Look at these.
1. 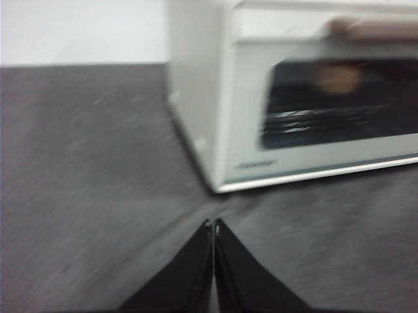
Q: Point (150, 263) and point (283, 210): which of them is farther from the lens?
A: point (283, 210)
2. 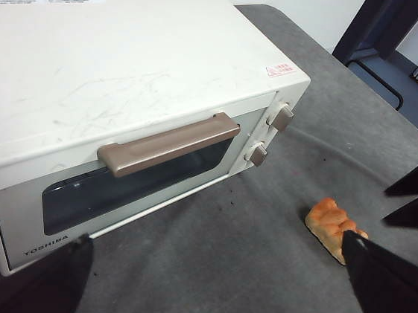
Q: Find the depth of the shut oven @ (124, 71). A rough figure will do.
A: 31 cm
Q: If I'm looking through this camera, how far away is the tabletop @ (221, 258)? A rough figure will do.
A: 45 cm
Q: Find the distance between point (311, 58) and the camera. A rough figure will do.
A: 94 cm
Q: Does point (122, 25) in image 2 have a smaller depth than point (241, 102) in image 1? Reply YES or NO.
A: NO
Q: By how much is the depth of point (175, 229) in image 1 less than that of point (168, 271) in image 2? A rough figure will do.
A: 13 cm
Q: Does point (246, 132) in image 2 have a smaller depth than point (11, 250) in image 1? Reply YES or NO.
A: NO
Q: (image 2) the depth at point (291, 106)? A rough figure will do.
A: 44 cm
